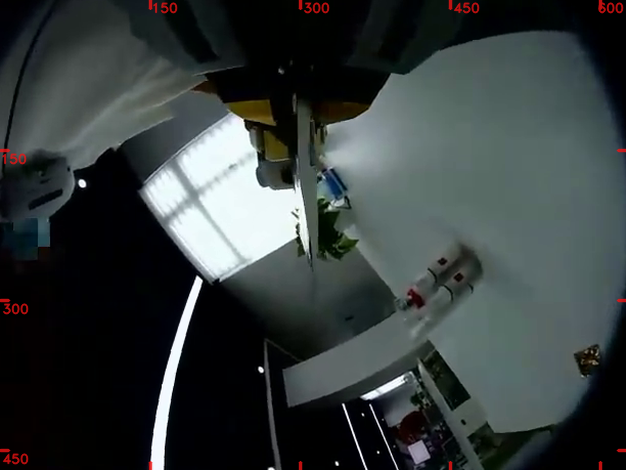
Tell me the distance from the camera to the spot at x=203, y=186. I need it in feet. about 7.5 feet
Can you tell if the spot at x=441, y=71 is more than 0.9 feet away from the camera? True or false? false
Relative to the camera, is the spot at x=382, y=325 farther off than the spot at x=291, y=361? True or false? false
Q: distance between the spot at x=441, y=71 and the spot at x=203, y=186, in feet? about 8.6 feet
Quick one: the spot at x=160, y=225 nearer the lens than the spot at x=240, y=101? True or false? false
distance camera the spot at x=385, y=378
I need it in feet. about 7.6 feet
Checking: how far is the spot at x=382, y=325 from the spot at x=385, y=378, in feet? about 2.6 feet
